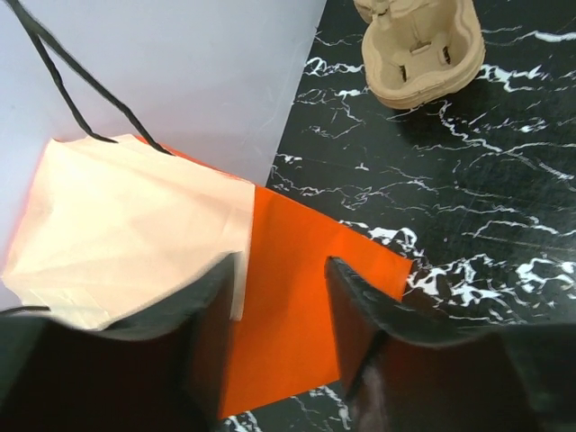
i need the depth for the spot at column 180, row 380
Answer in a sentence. I'd say 0.067 meters.
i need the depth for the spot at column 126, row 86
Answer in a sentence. I'd say 0.304 meters.
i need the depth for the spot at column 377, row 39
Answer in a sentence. I'd say 0.366 meters.
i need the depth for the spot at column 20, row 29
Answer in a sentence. I'd say 0.239 meters.
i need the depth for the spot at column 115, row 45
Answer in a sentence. I'd say 0.289 meters.
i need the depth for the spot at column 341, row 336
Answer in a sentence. I'd say 0.114 meters.
